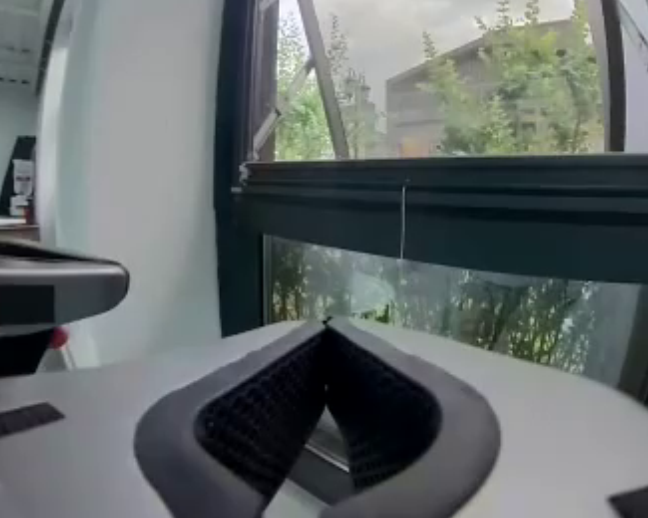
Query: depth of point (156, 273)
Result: 19.8 inches
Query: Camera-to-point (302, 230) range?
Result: 19.2 inches
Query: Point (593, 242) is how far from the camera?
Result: 9.8 inches
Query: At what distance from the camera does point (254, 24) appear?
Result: 18.7 inches
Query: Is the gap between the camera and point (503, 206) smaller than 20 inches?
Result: yes
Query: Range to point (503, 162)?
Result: 11.0 inches
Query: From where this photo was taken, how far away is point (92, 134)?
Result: 14.3 inches
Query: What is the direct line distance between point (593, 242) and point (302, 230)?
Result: 15.3 inches
